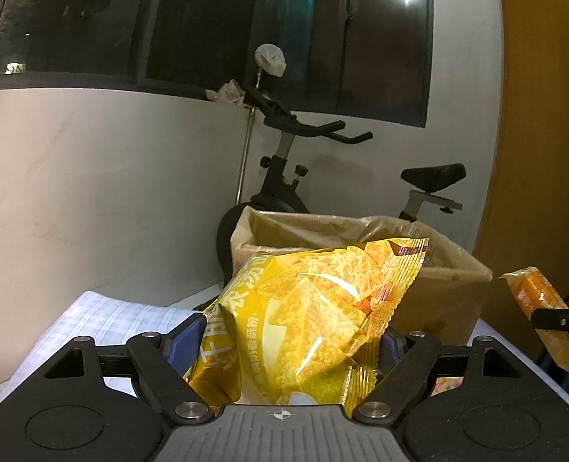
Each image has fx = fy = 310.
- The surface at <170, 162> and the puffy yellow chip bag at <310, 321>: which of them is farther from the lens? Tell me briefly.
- Farther: the surface at <170, 162>
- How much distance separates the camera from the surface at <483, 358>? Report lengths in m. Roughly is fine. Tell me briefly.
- I'd say 0.07 m.
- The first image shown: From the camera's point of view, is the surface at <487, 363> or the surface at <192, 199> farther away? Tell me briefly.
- The surface at <192, 199> is further away.
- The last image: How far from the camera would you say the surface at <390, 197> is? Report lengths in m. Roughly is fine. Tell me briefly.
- About 1.29 m from the camera.
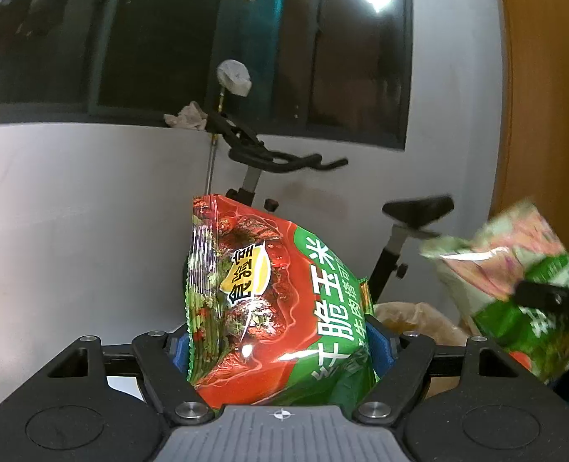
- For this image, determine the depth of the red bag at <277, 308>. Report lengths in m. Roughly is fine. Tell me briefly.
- Close to 0.10 m.
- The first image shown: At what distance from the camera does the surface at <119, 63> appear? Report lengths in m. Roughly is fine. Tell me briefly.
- That's 1.03 m.
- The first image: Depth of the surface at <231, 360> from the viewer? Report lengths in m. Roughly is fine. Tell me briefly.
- 0.12 m, roughly.
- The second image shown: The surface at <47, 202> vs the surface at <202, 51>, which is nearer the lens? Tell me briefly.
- The nearer one is the surface at <47, 202>.
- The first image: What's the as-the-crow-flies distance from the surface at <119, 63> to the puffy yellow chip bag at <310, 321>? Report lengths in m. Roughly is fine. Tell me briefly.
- The distance is about 1.36 m.
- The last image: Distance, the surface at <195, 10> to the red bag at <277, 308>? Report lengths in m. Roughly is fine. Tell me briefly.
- They're about 1.76 m apart.
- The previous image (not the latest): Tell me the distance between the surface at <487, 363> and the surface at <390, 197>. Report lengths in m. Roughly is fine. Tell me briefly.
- Somewhere around 1.29 m.
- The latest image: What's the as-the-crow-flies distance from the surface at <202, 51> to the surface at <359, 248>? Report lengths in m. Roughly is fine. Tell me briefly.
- That's roughly 1.27 m.
